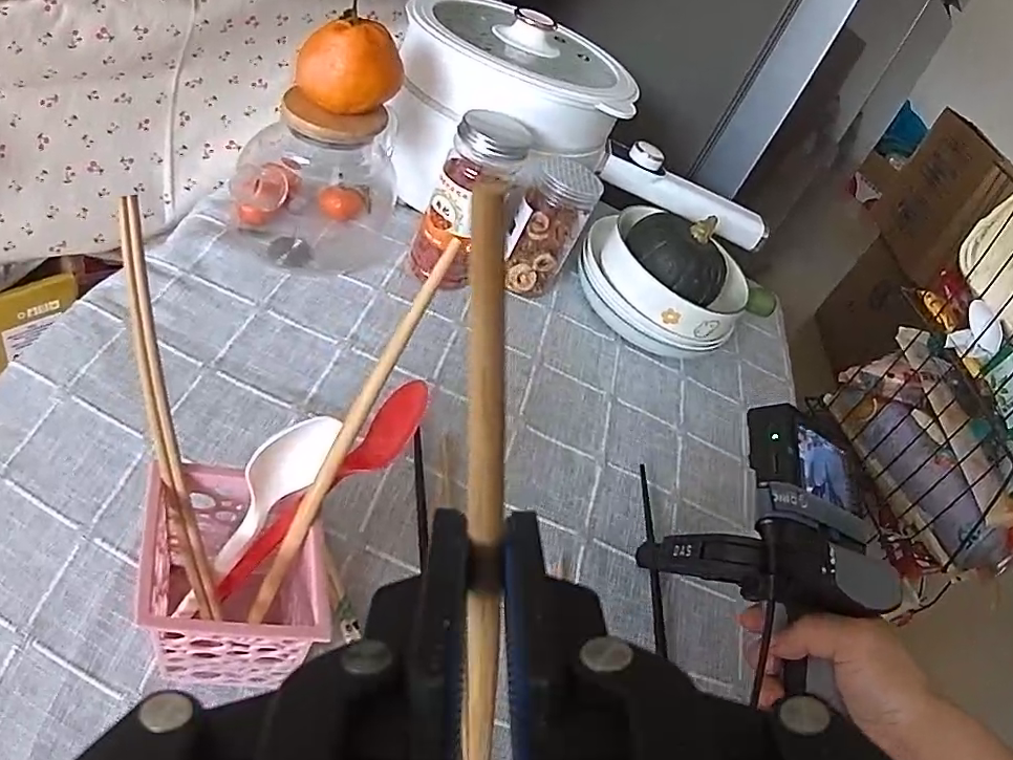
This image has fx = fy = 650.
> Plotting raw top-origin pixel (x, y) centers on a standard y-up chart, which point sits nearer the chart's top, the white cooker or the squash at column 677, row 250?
The squash.
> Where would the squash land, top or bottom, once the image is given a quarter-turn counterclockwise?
Top.
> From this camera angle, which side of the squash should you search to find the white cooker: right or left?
Left.
